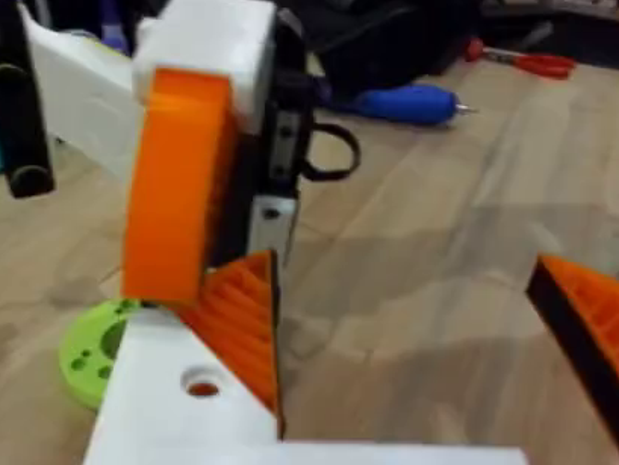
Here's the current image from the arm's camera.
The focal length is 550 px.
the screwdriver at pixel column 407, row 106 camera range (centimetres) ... 66
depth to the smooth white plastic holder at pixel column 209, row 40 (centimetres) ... 15
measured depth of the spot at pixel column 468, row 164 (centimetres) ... 61
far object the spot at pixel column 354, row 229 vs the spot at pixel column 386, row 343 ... spot at pixel column 354, row 229
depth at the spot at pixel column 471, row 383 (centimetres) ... 37
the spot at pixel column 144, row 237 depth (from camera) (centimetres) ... 12
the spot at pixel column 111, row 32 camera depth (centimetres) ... 73
